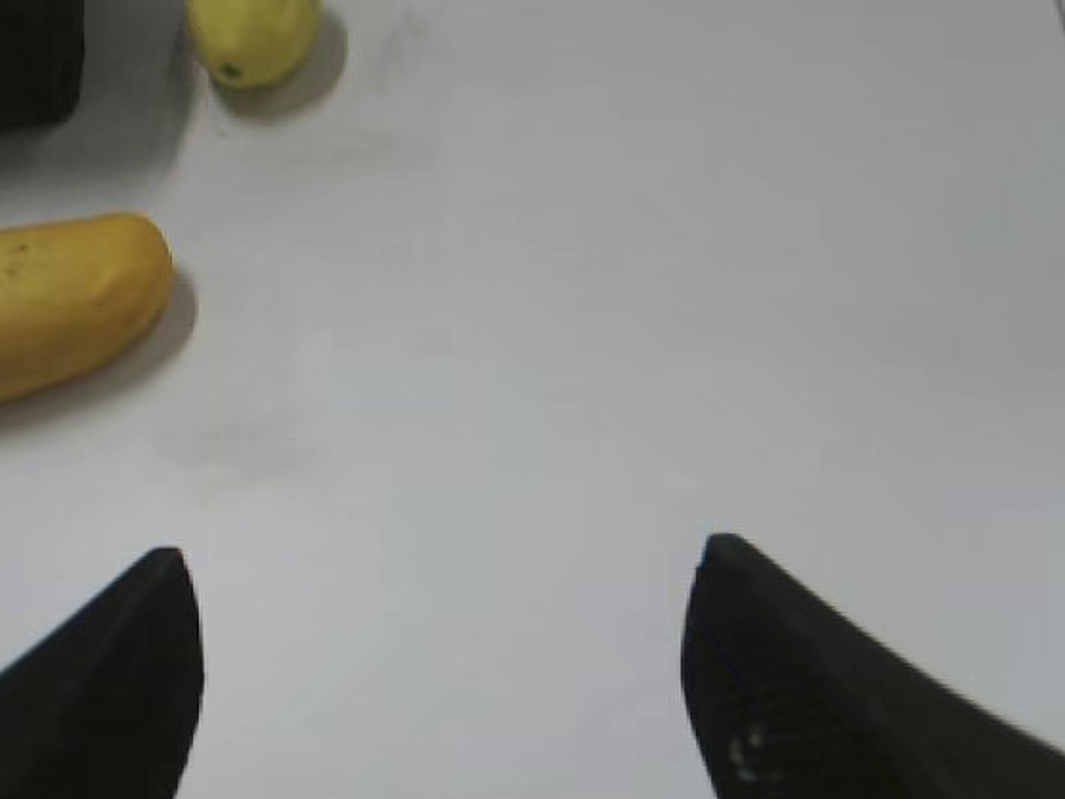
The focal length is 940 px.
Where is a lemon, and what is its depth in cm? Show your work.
Position in the image: (253, 31)
Edge pixels: (195, 45), (312, 45)
Apparent size = 312 − 195 = 117 px
Physical size ≈ 5.1 cm
Distance from the camera = focal length × physical size / apparent size = 940 × 5.1 / 117 = 41.0 cm
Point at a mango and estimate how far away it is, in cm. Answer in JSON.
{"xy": [10, 312], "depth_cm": 33.4}
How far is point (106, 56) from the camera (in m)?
0.45
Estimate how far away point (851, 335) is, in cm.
40.0
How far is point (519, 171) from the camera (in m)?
0.43
